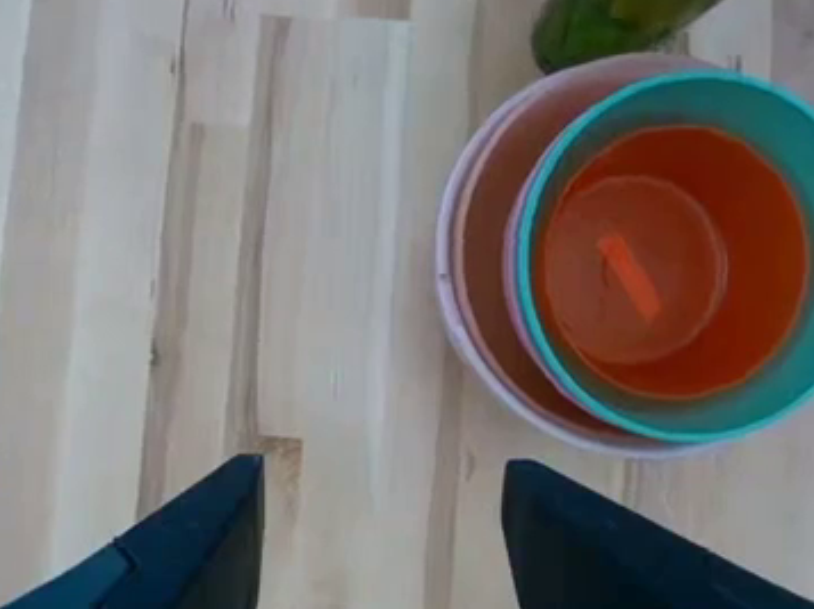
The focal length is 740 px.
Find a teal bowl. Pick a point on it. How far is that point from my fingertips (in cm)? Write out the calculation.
Where the fingertips would meet: pixel (383, 493), depth ≈ 11.0 cm
Teal bowl: pixel (721, 101), depth ≈ 31.0 cm
Forward = object depth - fingertip depth = 31.0 - 11.0 = 20.0 cm
Right of the fingertips ≈ 16.2 cm
Down from the fingertips ≈ -13.0 cm
Straight-line distance = √(forward² + right² + down²) = √(20.0² + 16.2² + (-13.0)²) = 28.8 cm
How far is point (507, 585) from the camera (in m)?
0.405
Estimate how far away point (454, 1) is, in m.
0.428
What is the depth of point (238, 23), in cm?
42.1
